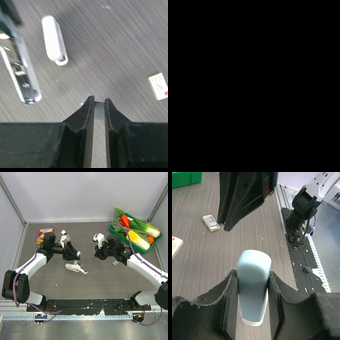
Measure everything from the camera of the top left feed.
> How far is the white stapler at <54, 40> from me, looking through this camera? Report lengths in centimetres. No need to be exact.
28 centimetres
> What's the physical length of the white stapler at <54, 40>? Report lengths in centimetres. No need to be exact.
11 centimetres
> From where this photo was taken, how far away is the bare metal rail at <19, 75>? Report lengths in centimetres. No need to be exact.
18 centimetres
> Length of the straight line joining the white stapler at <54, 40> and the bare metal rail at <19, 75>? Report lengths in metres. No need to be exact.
0.12 metres
